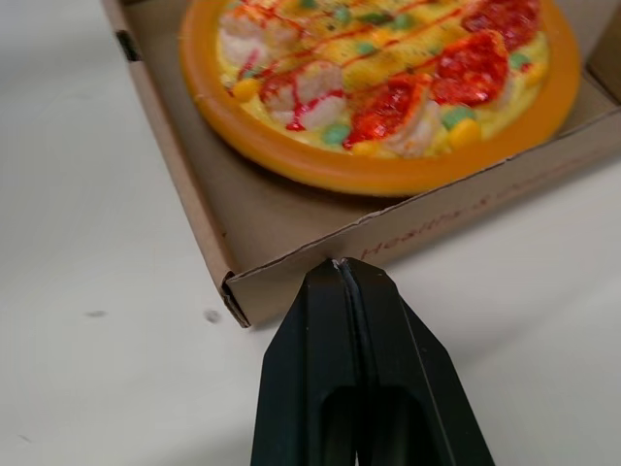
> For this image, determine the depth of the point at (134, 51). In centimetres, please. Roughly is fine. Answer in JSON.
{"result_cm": 15}
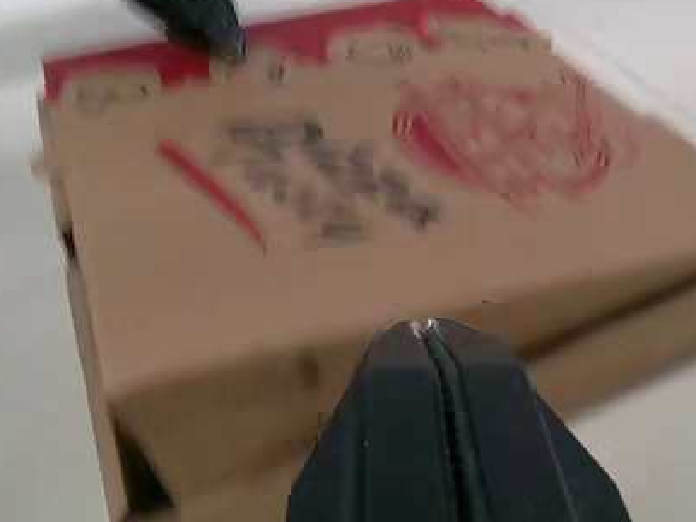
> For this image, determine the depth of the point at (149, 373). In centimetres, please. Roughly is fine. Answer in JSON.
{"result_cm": 13}
